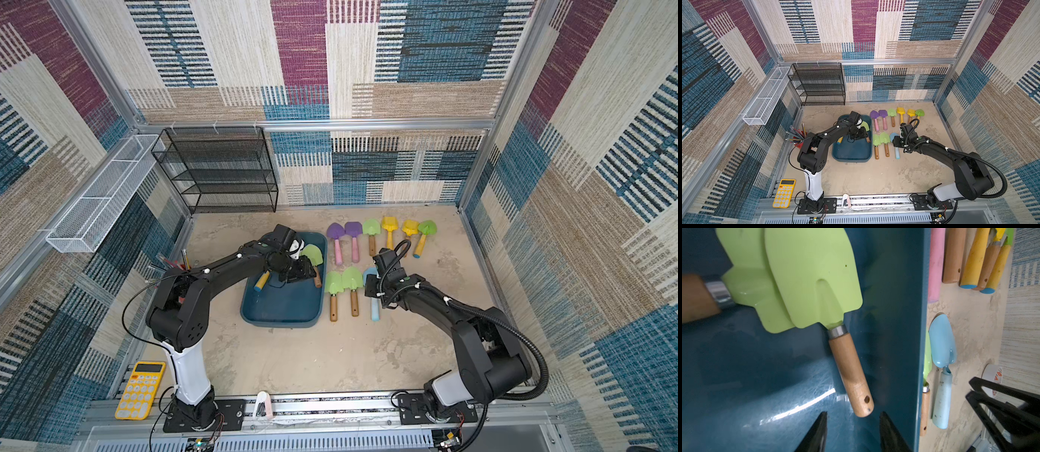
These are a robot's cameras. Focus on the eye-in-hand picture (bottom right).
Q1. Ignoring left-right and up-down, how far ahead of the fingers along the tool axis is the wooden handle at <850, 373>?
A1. Approx. 3 centimeters.

